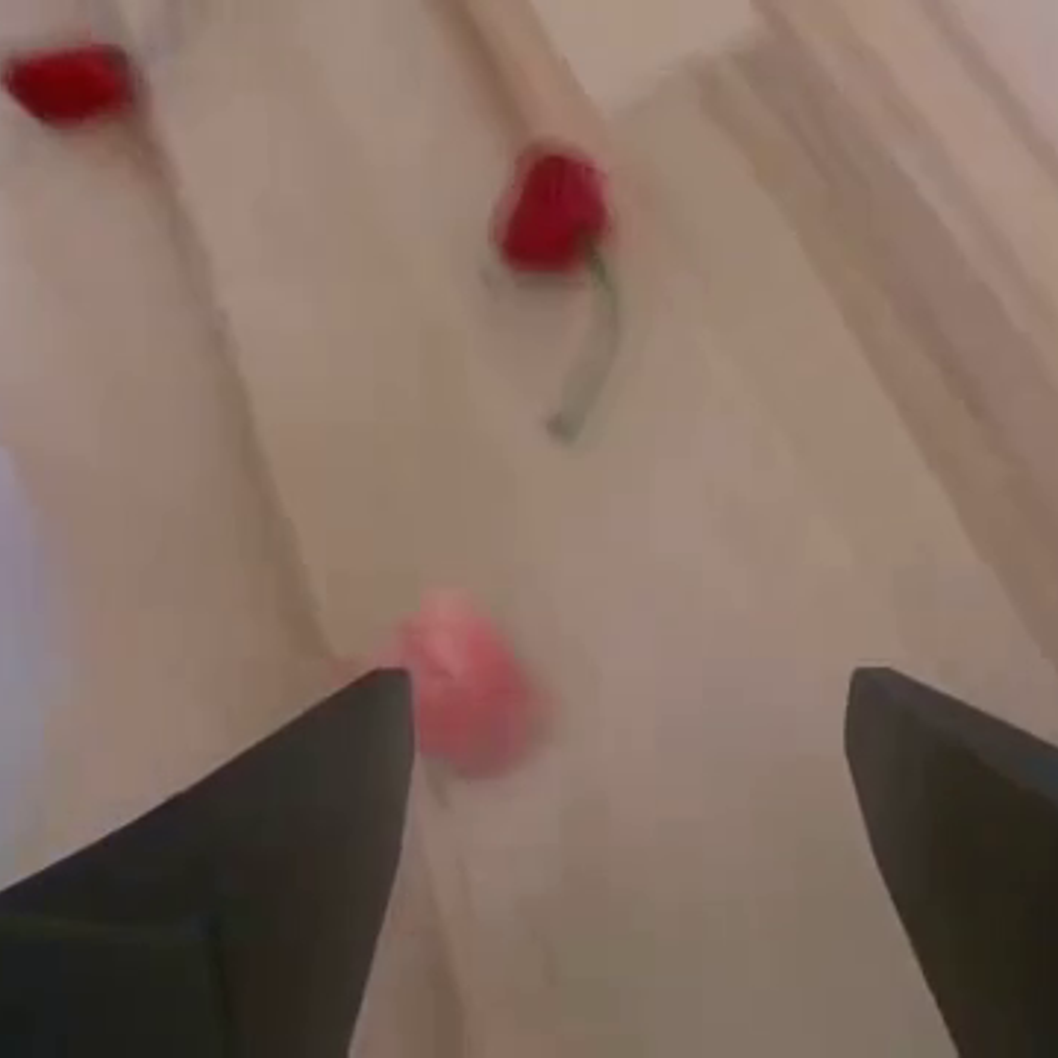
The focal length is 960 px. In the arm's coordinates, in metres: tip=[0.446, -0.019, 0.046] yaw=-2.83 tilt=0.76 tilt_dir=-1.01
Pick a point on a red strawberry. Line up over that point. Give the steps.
Red strawberry: at (69, 83)
Spot straight below the gripper: (690, 759)
Offset right in the picture ≈ -0.138 m
Offset up in the picture ≈ 0.159 m
Picture right, in the arm's axes = (cos(yaw), sin(yaw)) = (cos(-2.83), sin(-2.83)) = (-0.952, -0.307)
Picture up, in the arm's axes = (-sin(yaw), cos(yaw)) = (0.307, -0.952)
Move = offset right · picture right + offset up · picture up = -0.138 · (-0.952, -0.307) + 0.159 · (0.307, -0.952) = (0.180, -0.109) m
Target = tip + move = (0.446, -0.019) + (0.180, -0.109) = (0.626, -0.128) m
Distance to move = √(0.180² + (-0.109)²) = 0.210 m
Already lined up (within 0.02 m)? 0.210 ≥ 0.02, so no
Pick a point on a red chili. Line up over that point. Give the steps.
Red chili: at (551, 216)
Spot straight below the gripper: (690, 759)
Offset right in the picture ≈ -0.020 m
Offset up in the picture ≈ 0.099 m
Picture right, in the arm's axes = (cos(yaw), sin(yaw)) = (cos(-2.83), sin(-2.83)) = (-0.952, -0.307)
Picture up, in the arm's axes = (-sin(yaw), cos(yaw)) = (0.307, -0.952)
Move = offset right · picture right + offset up · picture up = -0.020 · (-0.952, -0.307) + 0.099 · (0.307, -0.952) = (0.049, -0.088) m
Target = tip + move = (0.446, -0.019) + (0.049, -0.088) = (0.495, -0.107) m
Distance to move = √(0.049² + (-0.088)²) = 0.101 m
Already lined up (within 0.02 m)? 0.101 ≥ 0.02, so no
